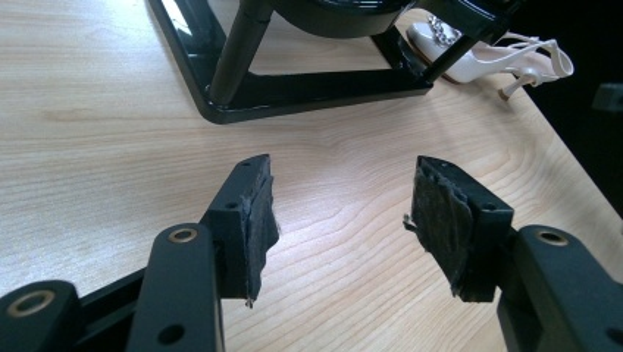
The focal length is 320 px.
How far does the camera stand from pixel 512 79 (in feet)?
1.77

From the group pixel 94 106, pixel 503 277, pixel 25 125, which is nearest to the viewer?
pixel 503 277

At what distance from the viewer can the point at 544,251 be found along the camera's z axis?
6.3 cm

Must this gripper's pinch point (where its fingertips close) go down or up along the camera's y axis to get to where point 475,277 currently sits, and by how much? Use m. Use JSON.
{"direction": "down", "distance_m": 0.023}

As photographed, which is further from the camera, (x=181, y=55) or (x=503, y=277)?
(x=181, y=55)

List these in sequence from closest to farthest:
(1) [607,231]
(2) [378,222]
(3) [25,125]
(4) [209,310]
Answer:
(4) [209,310]
(3) [25,125]
(2) [378,222]
(1) [607,231]

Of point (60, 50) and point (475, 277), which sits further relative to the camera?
point (60, 50)

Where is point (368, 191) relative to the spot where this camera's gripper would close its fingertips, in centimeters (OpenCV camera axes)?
(3.3, 1.0, 13.2)

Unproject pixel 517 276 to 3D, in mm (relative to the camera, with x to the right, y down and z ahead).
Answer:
(45, 22, 69)

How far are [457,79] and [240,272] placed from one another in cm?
41.1

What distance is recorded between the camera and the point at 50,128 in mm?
156

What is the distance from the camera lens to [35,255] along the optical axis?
131mm

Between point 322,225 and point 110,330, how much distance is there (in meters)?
0.16

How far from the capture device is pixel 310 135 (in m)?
0.24

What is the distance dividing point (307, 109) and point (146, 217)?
5.60 inches

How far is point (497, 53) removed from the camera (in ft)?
1.33

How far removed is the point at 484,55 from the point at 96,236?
17.74 inches

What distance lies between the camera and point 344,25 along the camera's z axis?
0.15m

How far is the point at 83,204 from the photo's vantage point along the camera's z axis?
148mm

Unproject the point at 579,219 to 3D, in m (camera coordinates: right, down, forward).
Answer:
(0.345, 0.055, 0.407)

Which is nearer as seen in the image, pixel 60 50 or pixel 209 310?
pixel 209 310

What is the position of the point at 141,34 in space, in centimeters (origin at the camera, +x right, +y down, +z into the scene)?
(-11.3, -9.4, 21.0)

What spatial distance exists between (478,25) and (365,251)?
0.623 ft

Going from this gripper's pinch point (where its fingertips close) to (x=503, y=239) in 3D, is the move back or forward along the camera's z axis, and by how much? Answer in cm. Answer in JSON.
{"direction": "back", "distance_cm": 3.8}

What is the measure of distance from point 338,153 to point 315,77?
0.07 m

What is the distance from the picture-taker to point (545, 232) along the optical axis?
2.70 inches

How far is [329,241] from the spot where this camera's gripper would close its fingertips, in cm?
10.2
